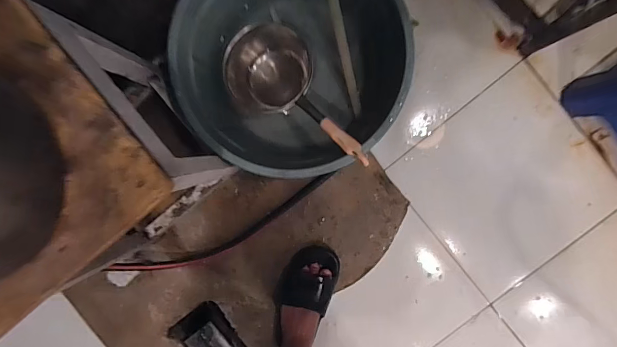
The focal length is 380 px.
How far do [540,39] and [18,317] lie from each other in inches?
39.73

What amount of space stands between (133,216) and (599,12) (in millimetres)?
728

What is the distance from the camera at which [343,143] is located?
2.241ft

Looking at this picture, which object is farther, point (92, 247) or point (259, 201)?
point (259, 201)

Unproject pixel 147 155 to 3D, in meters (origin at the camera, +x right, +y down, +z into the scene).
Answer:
(-0.181, -0.021, 0.432)

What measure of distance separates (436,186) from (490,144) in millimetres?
152

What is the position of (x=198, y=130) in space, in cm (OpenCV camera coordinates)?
(-20.0, -7.7, 69.8)

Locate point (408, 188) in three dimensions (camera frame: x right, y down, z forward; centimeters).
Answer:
(23.2, 3.5, 88.9)

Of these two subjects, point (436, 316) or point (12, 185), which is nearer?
point (12, 185)

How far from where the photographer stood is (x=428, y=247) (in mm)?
892

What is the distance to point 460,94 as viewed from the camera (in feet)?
2.836

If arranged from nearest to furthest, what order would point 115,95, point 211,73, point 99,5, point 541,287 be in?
point 115,95, point 99,5, point 211,73, point 541,287

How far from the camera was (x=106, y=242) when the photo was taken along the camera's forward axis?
433 millimetres

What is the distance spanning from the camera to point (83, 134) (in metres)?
0.428

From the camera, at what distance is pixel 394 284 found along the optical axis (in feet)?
2.954

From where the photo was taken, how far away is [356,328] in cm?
91.6

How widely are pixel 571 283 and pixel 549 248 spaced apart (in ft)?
0.296

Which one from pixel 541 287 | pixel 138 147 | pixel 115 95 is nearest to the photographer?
pixel 138 147

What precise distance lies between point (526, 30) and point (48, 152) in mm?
896

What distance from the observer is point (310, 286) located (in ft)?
2.832

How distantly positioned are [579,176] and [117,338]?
114.9 centimetres

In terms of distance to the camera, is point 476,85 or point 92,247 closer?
point 92,247

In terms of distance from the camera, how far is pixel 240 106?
850mm
